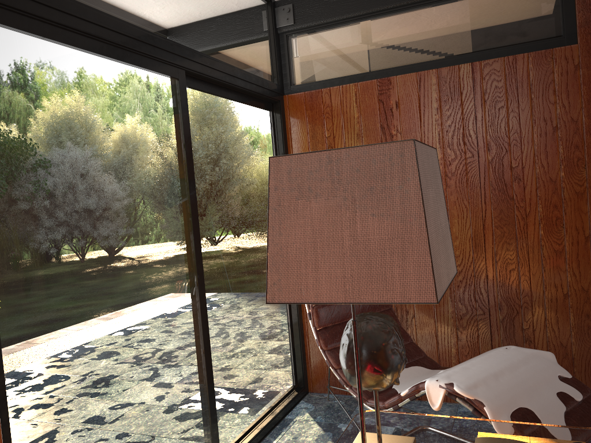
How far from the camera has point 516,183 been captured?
111 inches

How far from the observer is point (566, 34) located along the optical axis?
8.86 ft

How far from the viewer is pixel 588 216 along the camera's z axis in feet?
8.87

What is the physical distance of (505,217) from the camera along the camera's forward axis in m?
2.86

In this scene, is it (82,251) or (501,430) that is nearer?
(501,430)

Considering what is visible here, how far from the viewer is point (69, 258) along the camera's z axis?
1.68m

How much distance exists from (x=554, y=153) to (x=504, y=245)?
558 millimetres

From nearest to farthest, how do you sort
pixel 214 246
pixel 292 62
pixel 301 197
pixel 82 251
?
1. pixel 301 197
2. pixel 82 251
3. pixel 214 246
4. pixel 292 62

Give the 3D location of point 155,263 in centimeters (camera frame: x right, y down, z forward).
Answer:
(-57, 17, 208)

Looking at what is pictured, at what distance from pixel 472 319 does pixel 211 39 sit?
2115mm

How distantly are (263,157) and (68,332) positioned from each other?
1.75 metres

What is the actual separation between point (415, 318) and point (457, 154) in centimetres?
101

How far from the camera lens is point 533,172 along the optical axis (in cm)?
279

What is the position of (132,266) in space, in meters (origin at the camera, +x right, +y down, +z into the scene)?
(-0.62, 0.17, 1.96)

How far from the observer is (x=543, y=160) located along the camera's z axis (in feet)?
9.08

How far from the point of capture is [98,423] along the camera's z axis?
5.75ft

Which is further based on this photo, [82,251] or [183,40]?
[183,40]

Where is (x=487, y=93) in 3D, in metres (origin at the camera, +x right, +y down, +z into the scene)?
(1.07, -0.72, 2.85)

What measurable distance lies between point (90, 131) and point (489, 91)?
6.97 ft

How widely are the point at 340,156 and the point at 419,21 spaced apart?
2434 millimetres

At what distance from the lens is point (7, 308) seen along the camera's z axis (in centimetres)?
147

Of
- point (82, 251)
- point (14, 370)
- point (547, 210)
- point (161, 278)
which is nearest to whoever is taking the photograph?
point (14, 370)
